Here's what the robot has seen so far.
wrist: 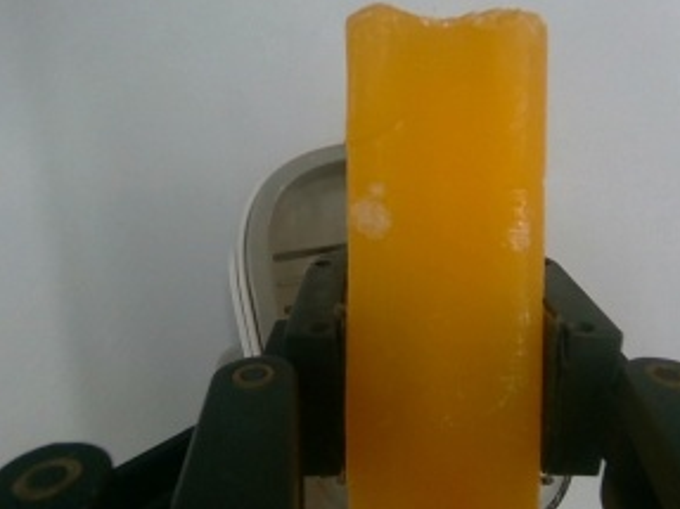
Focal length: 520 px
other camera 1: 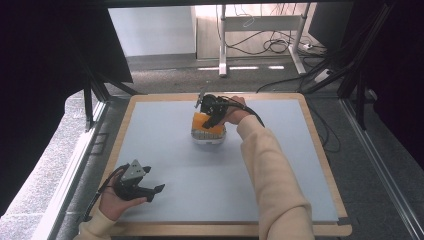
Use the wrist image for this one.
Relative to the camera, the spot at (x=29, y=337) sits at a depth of 7.7 in.
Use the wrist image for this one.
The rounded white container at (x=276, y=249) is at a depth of 6.2 in.
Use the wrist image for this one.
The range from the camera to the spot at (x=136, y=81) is 8.3 in.
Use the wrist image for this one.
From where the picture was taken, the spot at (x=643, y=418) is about 2.4 in away.
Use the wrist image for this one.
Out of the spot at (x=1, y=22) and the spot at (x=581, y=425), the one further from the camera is the spot at (x=1, y=22).
